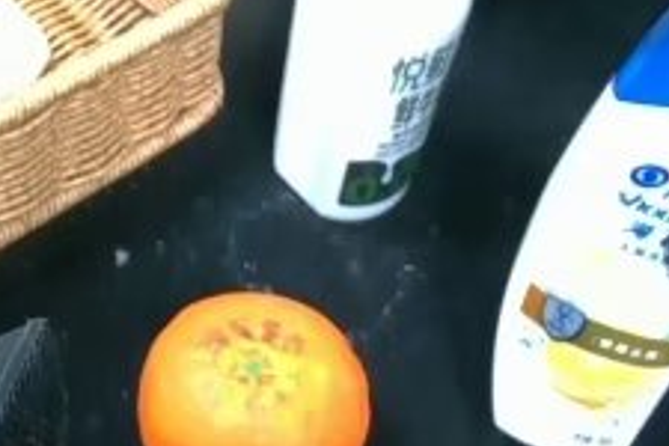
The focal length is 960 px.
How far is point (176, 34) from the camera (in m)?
0.34
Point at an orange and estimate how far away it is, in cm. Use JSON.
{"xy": [254, 388], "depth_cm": 27.4}
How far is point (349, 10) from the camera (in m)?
0.31
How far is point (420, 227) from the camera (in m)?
0.40
